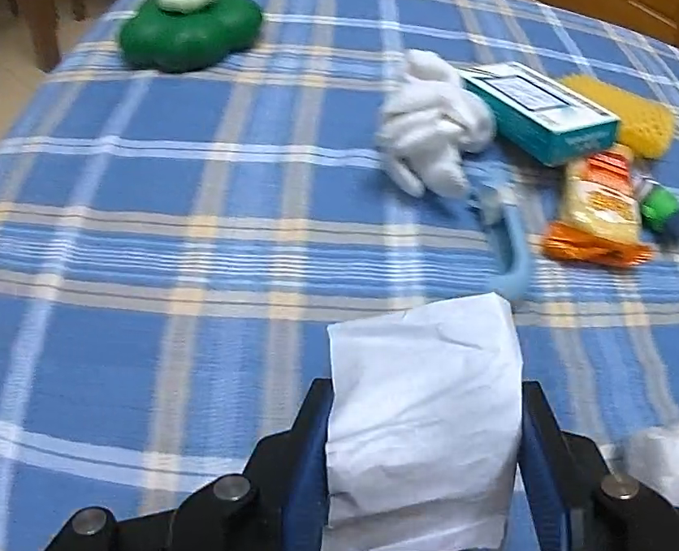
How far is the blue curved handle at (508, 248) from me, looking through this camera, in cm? 20.4 cm.
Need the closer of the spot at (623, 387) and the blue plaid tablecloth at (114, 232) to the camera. The spot at (623, 387).
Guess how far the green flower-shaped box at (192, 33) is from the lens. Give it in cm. 26.1 cm.
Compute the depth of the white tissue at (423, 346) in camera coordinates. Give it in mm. 113 mm.
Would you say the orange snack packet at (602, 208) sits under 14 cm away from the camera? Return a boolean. False
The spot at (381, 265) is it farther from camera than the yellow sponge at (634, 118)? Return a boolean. False
